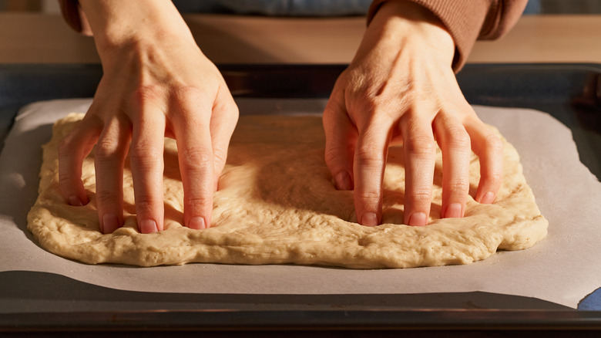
longest side of the pizza dough at (286, 210) = 340 mm
the pizza dough at (286, 210) depth from viewpoint = 586 mm
